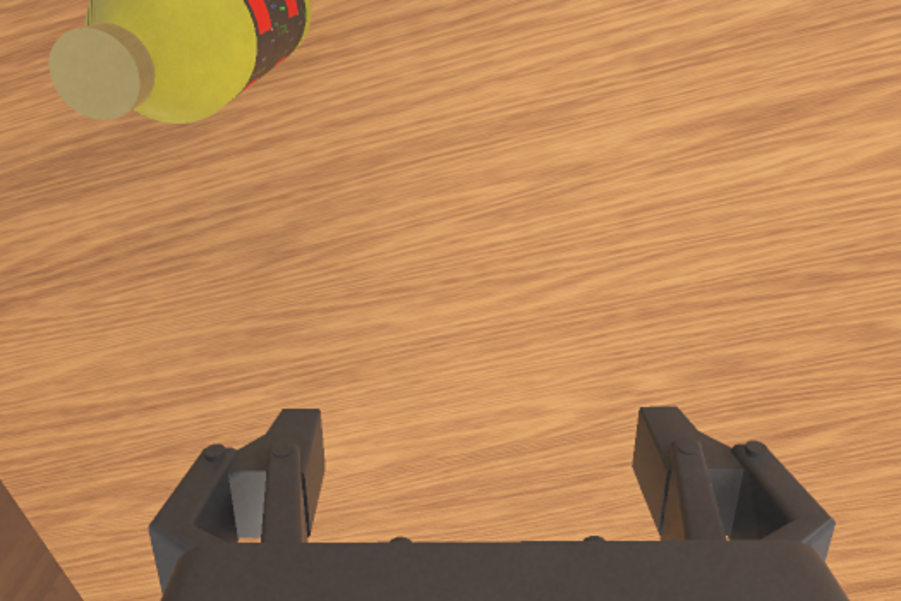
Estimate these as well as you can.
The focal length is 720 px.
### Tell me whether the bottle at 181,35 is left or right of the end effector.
Left.

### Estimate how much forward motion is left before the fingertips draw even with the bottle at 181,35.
129mm.

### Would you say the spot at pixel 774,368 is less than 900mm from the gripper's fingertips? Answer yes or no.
Yes.

